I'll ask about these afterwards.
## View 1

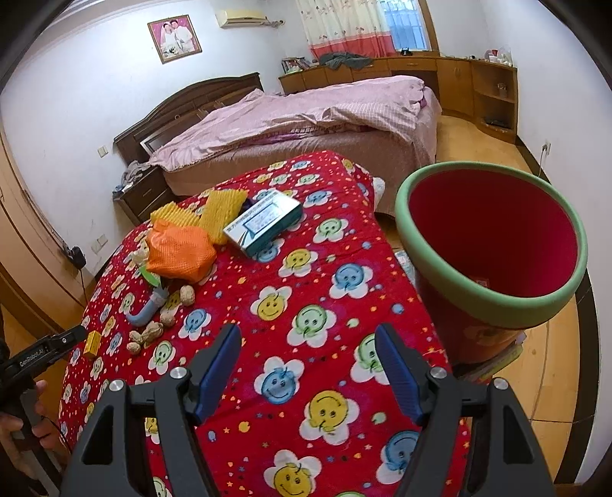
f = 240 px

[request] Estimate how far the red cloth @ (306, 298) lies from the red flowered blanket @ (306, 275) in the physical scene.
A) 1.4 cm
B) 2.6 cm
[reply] B)
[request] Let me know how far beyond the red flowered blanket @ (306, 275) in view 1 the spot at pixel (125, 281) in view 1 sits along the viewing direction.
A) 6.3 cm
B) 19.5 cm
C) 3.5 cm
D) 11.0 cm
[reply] D)
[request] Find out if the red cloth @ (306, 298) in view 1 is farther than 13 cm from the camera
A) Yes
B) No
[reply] A)
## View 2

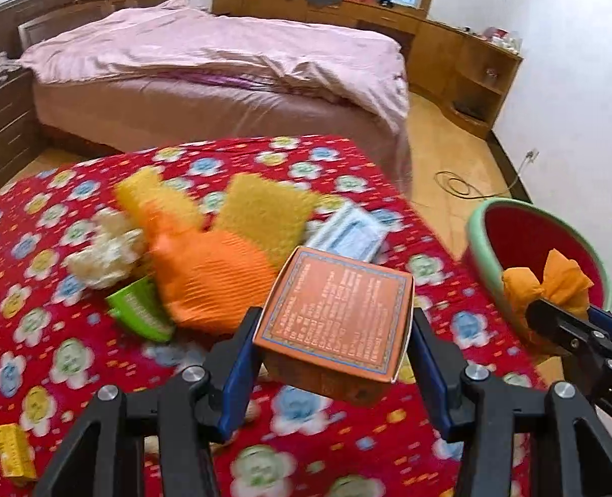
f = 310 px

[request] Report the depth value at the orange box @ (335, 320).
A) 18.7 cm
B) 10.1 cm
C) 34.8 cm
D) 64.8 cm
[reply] B)
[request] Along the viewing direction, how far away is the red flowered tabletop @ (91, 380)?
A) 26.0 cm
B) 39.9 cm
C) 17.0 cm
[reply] C)
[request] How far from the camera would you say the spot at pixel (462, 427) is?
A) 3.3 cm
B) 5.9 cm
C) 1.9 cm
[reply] B)
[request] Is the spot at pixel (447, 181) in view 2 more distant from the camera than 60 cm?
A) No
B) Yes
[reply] B)
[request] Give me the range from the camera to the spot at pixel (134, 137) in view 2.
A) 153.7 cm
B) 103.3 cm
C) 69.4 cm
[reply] B)
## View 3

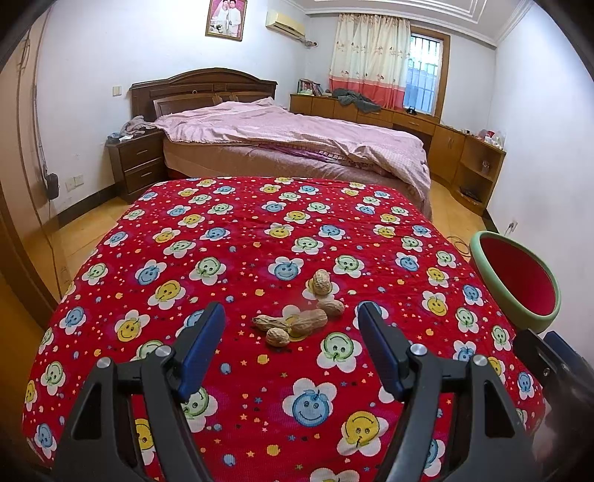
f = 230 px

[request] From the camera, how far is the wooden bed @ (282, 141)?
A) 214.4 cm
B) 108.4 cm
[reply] B)
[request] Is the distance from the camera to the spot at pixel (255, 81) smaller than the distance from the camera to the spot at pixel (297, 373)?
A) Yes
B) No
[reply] B)
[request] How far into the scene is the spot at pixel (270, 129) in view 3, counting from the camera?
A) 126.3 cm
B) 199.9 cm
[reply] A)
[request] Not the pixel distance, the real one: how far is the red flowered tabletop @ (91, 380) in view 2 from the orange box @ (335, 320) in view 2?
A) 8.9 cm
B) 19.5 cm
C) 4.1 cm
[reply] B)
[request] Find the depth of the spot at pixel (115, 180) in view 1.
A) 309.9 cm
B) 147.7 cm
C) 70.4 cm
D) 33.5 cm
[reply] B)
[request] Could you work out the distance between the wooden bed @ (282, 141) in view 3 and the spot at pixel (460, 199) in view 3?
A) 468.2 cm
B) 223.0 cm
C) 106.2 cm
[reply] B)
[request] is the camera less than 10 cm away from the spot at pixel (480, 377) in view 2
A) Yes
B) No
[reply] A)
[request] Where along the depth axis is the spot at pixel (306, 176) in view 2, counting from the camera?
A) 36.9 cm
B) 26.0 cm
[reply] A)
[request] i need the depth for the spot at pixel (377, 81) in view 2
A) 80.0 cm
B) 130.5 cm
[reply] A)
